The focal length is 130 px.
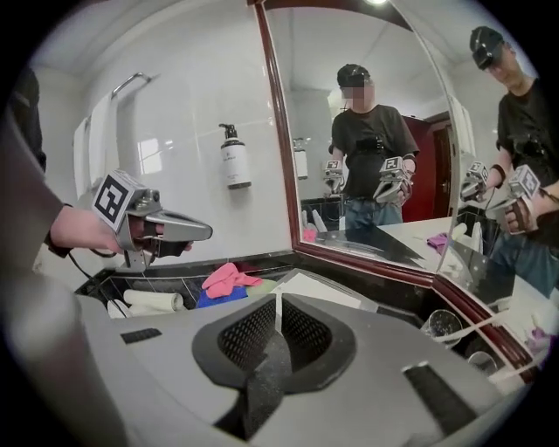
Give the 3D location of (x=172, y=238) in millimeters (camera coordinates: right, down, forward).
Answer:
(-162, 19, 162)

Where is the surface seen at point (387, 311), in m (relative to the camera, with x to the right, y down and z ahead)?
(0.268, 0.216, 0.243)

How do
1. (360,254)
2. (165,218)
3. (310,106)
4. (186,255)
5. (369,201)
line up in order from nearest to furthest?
(165,218)
(360,254)
(186,255)
(369,201)
(310,106)

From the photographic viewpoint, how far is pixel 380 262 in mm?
251

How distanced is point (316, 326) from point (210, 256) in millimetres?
459

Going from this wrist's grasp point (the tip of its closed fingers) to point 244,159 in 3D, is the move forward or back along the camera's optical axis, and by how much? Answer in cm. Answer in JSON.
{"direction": "forward", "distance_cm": 18.1}

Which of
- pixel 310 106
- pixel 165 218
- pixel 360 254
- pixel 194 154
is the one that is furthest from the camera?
pixel 310 106

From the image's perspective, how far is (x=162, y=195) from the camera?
1.129 feet

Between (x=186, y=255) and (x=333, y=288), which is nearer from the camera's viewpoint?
(x=333, y=288)

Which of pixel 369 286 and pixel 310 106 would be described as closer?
pixel 369 286

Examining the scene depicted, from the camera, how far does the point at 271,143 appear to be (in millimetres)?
330

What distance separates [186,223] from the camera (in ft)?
0.559

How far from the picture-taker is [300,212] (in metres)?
0.375

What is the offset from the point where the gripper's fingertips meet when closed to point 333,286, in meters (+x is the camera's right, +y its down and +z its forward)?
(0.142, 0.105, 0.205)

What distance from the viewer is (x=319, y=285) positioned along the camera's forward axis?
32.1 cm

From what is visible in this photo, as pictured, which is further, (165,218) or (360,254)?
(360,254)

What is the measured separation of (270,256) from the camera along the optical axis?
0.435m

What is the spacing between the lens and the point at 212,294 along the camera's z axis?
35.0 cm

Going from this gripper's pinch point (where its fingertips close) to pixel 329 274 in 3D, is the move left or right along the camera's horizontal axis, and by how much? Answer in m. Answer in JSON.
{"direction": "right", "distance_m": 0.152}

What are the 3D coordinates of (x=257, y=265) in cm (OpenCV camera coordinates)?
(-8.5, 14.0, 44.8)

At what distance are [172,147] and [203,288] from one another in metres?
0.461

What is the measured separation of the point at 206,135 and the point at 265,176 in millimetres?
217

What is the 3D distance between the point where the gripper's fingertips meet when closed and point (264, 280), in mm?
366

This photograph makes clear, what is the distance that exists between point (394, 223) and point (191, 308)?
4.189ft

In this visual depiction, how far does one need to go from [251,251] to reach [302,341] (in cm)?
37.7

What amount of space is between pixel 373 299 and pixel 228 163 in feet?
1.659

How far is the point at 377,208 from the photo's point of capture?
0.713m
